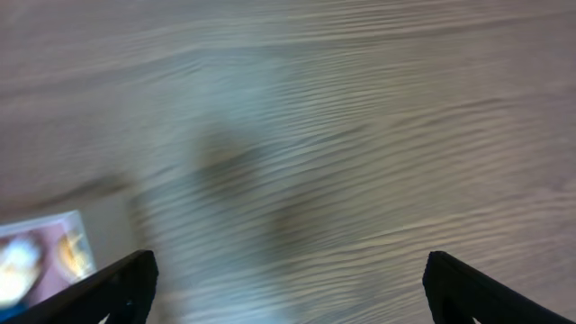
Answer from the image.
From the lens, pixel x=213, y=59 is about 27.4 centimeters away.
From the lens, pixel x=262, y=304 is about 30.0 centimeters away.
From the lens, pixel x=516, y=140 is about 34.0 centimeters away.
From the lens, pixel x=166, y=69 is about 26.7 centimeters away.
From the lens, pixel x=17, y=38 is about 24.4 centimeters away.
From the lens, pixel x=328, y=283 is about 31.2 centimeters away.
